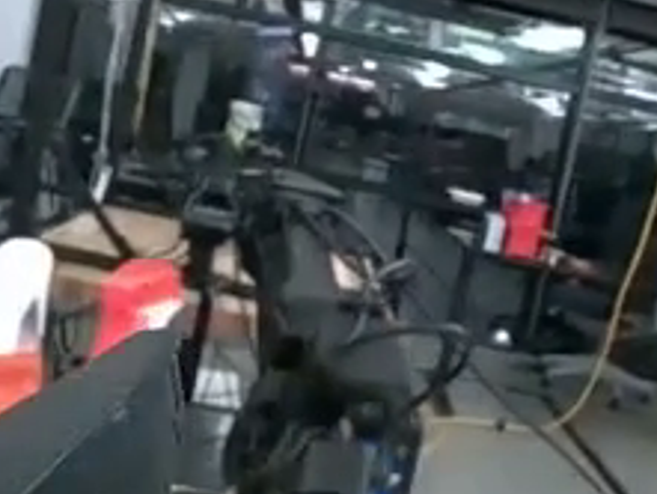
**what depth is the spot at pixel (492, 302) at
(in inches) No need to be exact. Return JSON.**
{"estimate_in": 189}

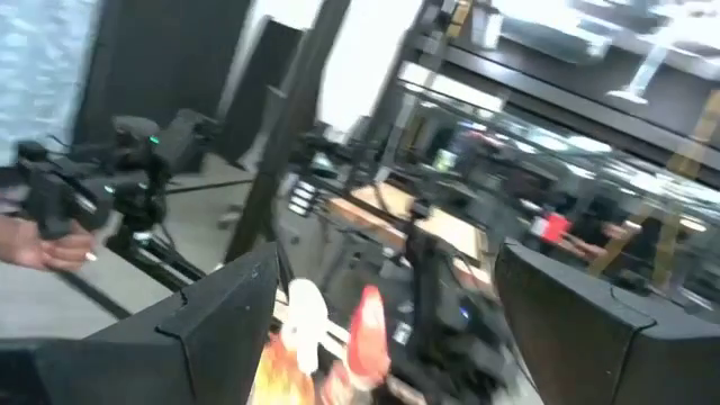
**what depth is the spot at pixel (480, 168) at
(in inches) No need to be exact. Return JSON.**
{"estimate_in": 131}

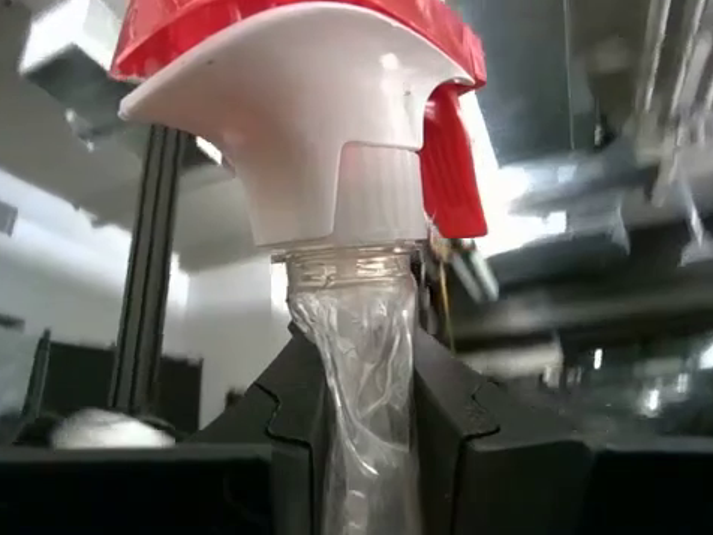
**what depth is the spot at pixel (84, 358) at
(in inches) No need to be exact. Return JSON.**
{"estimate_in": 107}

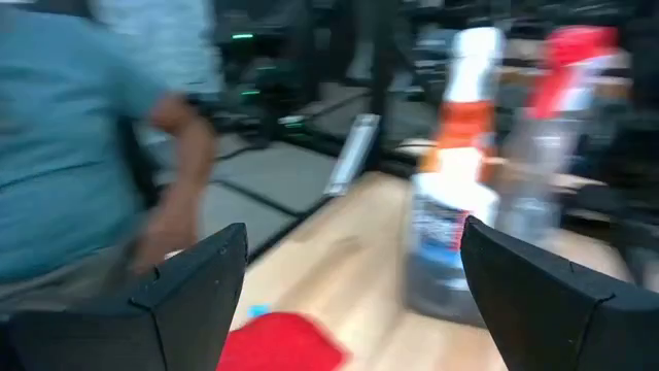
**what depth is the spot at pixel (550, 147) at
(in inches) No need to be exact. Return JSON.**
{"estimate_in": 11}

